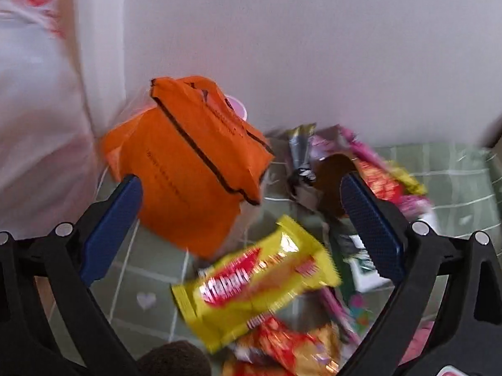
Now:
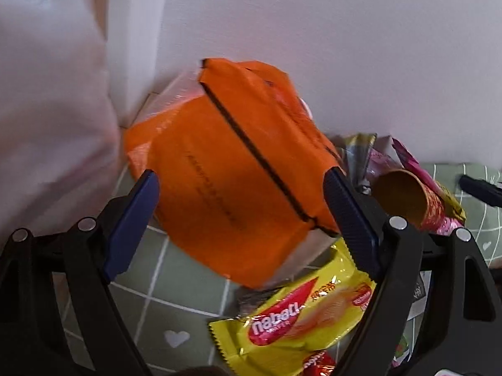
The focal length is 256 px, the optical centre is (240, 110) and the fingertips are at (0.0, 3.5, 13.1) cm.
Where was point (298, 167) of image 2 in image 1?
[224, 153]
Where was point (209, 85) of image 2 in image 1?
[159, 98]
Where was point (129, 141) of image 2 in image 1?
[105, 146]
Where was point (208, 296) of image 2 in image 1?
[171, 265]
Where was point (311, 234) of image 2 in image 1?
[241, 206]
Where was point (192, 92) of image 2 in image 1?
[147, 105]
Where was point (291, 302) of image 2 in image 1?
[239, 270]
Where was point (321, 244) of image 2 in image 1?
[251, 214]
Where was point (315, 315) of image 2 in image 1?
[262, 281]
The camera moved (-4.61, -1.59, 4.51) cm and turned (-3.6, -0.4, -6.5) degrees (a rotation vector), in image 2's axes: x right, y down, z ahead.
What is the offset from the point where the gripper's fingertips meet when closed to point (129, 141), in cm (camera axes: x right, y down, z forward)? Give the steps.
Same point in image 1: (105, 146)
Lens distortion: large, but it mostly cancels out here
With the camera's turn undone = (105, 146) rotated by (3.6, 0.4, 6.5) degrees = (106, 114)
Disparity in y = 114 - 141 = -27 px
Pixels from centre = 114 - 110 = 4 px
Depth = (focal length * move down - pixels from centre * move ahead) / disparity = (256 * (-1.59) - 4 * 4.51) / (-27) = (-407.04 - 18.04) / (-27) = -425.08 / (-27) = 15.7 cm
Right of the camera ~ -7.4 cm
Down from the camera ~ 2.0 cm
From the fingertips = (right, down, depth) - fingertips = (-7.4, 2.0, 15.7) - (0.0, 3.5, 13.1) = (-7.4, -1.5, 2.6) cm
Between the fingers? no
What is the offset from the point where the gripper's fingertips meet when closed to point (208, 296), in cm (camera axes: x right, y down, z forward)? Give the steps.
Same point in image 1: (171, 265)
Lens distortion: too large to triangulate
Estimated depth ~ 13.4 cm
Right of the camera ~ -2.1 cm
Down from the camera ~ 12.2 cm
From the fingertips = (right, down, depth) - fingertips = (-2.1, 12.2, 13.4) - (0.0, 3.5, 13.1) = (-2.1, 8.7, 0.3) cm
Between the fingers? no
